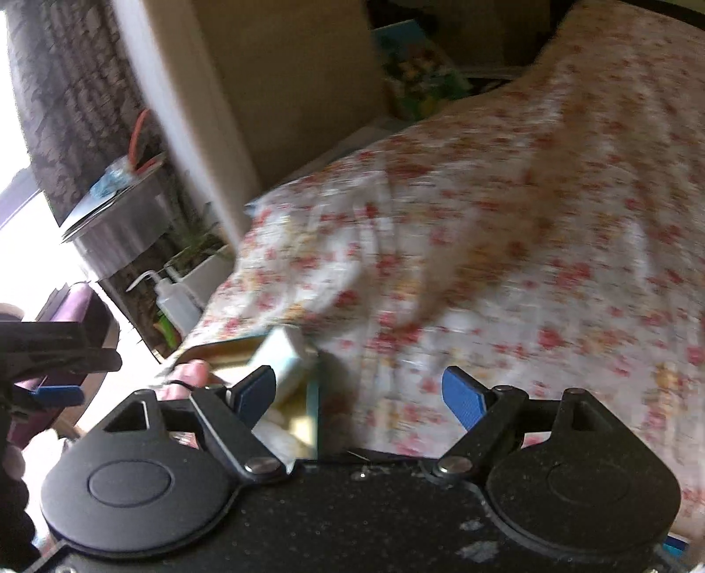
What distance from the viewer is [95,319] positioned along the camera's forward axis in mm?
650

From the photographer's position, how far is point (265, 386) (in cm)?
11.5

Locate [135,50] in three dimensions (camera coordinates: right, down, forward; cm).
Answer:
(-44.7, -47.5, 39.9)

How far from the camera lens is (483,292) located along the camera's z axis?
340mm

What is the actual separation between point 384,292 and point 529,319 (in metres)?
0.154

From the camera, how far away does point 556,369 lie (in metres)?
0.260

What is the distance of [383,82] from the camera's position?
1.852 ft

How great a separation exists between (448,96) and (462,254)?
0.566m

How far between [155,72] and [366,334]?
49.6cm

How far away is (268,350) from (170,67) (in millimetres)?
393

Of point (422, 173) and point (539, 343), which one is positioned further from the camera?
point (422, 173)

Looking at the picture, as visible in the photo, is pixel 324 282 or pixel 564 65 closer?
pixel 324 282

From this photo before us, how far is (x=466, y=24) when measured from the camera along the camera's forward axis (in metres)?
0.767

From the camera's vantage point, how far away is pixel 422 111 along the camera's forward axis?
0.636 metres

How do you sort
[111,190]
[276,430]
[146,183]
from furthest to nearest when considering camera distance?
1. [146,183]
2. [111,190]
3. [276,430]

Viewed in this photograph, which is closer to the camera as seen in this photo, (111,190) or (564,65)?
(564,65)

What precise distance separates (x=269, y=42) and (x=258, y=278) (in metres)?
0.369

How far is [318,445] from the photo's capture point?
25.8 centimetres

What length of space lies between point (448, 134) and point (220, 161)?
0.344 m

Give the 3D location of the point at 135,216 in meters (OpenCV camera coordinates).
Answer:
(-0.517, -0.167, 0.609)

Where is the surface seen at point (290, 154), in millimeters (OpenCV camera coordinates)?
(-117, -221, 496)

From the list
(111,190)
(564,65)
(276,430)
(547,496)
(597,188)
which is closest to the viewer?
(547,496)

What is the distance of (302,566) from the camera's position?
3.4 centimetres
